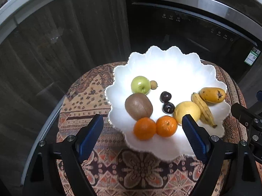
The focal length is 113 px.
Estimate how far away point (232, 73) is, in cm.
39.0
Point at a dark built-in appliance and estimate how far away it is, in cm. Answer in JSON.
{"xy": [190, 30], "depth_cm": 36.3}
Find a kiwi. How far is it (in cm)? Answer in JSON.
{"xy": [138, 106], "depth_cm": 22.2}
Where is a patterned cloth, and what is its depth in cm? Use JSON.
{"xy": [144, 167], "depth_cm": 19.3}
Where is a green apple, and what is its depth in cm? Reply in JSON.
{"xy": [141, 85], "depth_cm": 25.8}
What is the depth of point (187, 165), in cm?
19.0
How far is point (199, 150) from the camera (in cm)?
6.6
